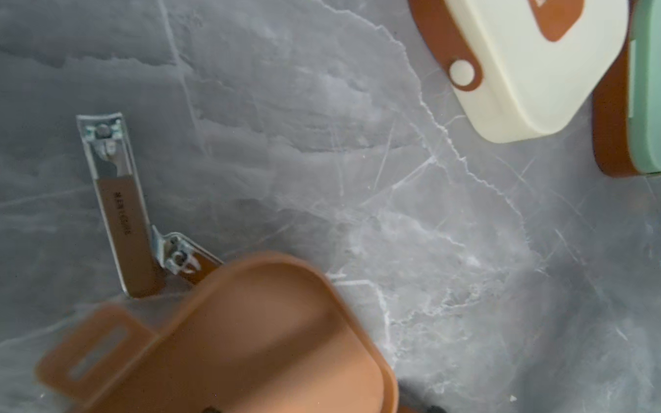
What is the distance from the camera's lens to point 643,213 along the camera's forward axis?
0.257m

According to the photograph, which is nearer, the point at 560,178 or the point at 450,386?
the point at 450,386

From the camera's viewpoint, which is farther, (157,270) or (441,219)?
(441,219)

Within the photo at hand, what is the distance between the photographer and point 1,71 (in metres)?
0.100

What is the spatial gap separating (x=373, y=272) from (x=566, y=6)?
0.150 metres

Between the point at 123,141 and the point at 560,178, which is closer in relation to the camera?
the point at 123,141

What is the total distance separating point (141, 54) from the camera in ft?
0.379

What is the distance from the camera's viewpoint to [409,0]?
0.160 m

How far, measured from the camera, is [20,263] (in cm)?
10.0

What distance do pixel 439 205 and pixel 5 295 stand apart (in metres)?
0.173

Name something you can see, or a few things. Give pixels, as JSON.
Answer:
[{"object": "lid", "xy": [230, 375]}]

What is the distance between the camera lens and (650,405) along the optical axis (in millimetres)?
270

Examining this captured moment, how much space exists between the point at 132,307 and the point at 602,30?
249 mm

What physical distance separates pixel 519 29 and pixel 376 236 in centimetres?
10.6

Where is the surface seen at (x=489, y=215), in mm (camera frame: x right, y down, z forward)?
(89, 6, 185)

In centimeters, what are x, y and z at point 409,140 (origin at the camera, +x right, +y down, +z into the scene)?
(3.8, -2.9, 16.2)

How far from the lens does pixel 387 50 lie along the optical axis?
0.514 ft

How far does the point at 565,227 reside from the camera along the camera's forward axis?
21.5cm
